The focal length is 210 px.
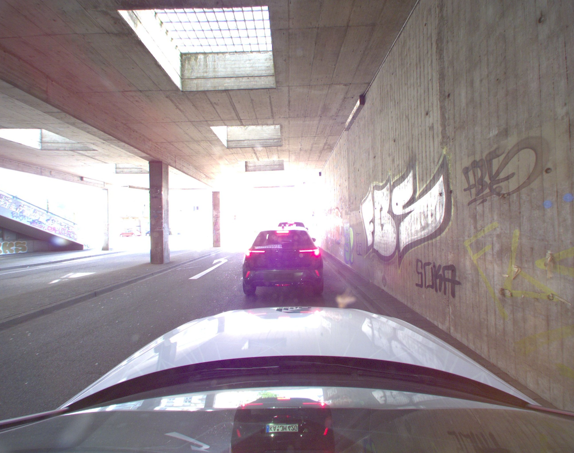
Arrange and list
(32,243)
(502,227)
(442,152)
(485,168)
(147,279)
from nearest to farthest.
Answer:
(502,227), (485,168), (442,152), (147,279), (32,243)

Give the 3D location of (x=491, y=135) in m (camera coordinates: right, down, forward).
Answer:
(2.03, -0.90, 2.17)

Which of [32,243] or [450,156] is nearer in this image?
[450,156]

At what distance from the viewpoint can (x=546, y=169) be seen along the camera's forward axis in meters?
1.71

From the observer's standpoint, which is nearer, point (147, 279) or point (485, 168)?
point (485, 168)

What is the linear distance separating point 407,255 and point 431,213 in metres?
0.96

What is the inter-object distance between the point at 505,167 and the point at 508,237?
2.17 feet

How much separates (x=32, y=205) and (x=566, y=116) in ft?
74.7

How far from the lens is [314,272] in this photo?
449 centimetres

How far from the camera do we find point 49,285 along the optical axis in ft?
19.1

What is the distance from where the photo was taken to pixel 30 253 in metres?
13.3

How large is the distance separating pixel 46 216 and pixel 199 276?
549 inches

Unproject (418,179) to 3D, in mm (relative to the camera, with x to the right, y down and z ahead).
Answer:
(2011, -705, 3390)

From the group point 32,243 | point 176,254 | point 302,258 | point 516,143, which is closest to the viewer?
point 516,143

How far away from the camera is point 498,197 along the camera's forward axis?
2109mm

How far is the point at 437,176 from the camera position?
2.97 m

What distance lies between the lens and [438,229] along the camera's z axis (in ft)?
9.76

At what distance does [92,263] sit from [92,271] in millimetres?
3192

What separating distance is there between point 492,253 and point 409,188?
67.9 inches

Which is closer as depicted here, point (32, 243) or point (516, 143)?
point (516, 143)

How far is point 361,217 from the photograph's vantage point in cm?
611

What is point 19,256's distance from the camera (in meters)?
12.2

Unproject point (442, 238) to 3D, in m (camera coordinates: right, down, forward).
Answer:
(2.05, 0.18, 2.91)
